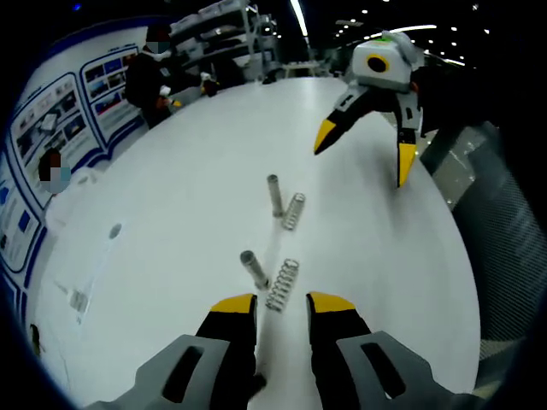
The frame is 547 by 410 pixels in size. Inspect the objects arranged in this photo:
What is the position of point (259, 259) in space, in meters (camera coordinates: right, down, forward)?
(-0.020, 0.054, 0.191)

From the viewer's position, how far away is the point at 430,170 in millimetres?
255

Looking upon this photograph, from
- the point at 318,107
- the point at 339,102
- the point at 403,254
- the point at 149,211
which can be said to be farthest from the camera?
the point at 318,107

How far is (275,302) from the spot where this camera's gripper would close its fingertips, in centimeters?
5.1

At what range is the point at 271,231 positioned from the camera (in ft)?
0.706

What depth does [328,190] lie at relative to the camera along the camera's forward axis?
25.1 centimetres

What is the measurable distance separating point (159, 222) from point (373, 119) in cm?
58.5

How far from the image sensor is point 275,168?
303 mm

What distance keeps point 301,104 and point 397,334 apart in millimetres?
682

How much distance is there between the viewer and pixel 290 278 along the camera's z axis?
17.2 centimetres

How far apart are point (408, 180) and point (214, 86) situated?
1472mm

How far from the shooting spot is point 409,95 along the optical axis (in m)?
0.148

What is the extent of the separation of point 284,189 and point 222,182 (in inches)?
4.35

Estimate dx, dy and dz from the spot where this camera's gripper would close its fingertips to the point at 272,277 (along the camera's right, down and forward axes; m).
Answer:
(-0.009, 0.010, 0.060)

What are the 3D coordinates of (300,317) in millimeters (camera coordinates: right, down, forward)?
(21, 98, 144)

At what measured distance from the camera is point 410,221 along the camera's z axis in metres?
0.191

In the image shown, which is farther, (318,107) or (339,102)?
(318,107)

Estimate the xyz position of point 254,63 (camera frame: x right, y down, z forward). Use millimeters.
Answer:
(-285, -1781, 1672)

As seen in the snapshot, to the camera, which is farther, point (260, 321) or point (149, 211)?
point (149, 211)

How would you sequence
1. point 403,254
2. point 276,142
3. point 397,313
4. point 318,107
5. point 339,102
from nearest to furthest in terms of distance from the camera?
point 397,313 < point 403,254 < point 339,102 < point 276,142 < point 318,107

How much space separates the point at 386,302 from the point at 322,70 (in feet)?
18.482

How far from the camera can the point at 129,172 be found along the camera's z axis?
0.437 meters

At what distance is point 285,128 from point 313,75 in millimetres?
4985

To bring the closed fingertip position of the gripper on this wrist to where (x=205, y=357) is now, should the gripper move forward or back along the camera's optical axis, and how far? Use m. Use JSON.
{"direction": "back", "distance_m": 0.073}

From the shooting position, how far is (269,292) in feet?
0.541

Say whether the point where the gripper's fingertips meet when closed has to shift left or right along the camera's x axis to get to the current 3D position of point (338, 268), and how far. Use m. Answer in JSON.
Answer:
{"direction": "right", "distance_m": 0.058}

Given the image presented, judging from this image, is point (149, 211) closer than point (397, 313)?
No
